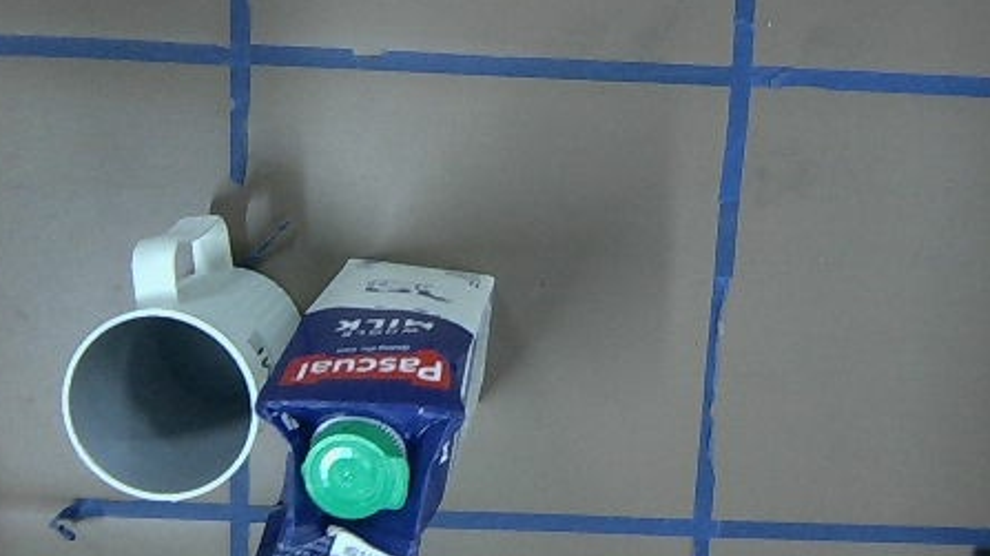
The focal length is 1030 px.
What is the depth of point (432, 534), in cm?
54.8
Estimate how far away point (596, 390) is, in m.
0.54
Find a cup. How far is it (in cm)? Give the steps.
Location: (162, 382)
Edge pixels: (113, 487), (240, 268)
Span in the image = √((240 − 113)² + (487 − 268)²) = 253 px
Actual span ≈ 11.3 cm
Distance from the camera = focal length × actual span ÷ span in the image = 1030 × 11.3 ÷ 253 = 46.0 cm
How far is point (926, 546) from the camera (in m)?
0.56
